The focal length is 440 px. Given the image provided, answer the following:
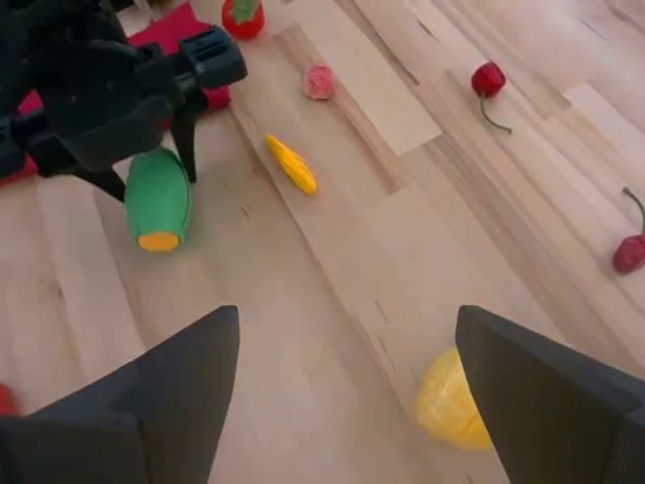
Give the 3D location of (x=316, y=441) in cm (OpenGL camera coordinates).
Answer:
(-0.4, -12.5, -27.0)

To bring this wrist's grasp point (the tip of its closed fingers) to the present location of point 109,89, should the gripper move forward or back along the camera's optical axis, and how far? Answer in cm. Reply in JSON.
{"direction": "forward", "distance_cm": 11.2}

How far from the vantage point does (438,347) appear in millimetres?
283

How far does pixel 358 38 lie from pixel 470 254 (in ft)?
0.736

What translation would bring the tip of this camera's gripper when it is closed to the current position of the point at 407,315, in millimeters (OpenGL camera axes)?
(49, -30, -184)

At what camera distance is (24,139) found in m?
0.264

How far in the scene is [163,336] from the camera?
30.8 centimetres

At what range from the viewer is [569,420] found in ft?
0.225

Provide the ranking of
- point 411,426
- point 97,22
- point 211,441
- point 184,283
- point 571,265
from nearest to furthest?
point 211,441
point 97,22
point 411,426
point 571,265
point 184,283

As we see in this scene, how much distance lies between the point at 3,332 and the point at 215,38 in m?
0.271

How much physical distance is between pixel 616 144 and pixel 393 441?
0.877 ft

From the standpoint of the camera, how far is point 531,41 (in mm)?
370

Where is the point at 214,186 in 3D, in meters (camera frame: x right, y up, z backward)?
(-0.088, 0.045, -0.352)

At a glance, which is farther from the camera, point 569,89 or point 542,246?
point 569,89

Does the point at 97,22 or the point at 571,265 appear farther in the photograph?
the point at 571,265

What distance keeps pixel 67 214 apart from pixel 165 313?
0.435 feet

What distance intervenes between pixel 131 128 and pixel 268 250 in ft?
0.436

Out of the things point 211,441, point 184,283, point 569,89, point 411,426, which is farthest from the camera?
point 569,89

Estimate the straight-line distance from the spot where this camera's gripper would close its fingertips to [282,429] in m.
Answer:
0.197

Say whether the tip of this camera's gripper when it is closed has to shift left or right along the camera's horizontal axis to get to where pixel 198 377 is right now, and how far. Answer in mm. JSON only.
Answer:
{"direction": "left", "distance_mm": 30}

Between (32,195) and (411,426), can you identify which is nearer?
(411,426)

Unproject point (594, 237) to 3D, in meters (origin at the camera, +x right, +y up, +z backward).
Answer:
(0.186, 0.003, -0.298)

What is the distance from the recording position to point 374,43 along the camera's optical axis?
1.277 ft

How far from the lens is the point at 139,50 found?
0.766 feet

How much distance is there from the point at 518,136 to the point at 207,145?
0.250 meters

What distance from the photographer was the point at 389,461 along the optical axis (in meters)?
0.261

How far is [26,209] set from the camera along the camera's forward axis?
367mm
